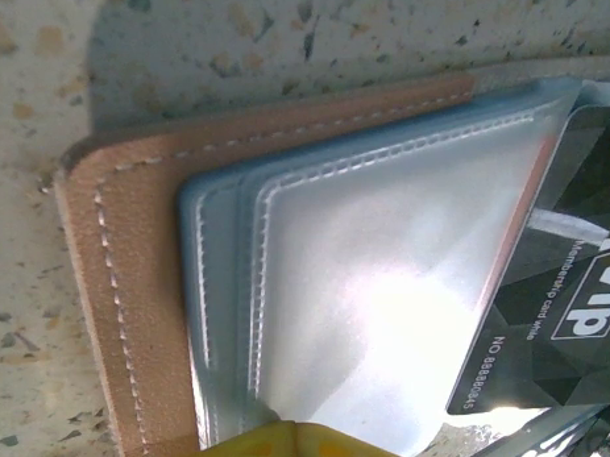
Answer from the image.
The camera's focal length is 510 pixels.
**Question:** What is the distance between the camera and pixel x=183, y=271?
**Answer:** 63 millimetres.

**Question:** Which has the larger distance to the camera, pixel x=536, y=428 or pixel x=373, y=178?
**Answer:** Pixel x=536, y=428.

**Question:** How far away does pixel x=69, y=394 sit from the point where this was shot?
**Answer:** 71 millimetres.

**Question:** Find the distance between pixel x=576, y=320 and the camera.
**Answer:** 121 millimetres.

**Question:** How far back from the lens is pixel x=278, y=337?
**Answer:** 75 millimetres.

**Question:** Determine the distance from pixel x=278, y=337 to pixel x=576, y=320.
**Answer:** 82 millimetres.

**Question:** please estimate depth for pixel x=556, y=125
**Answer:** 87 millimetres.

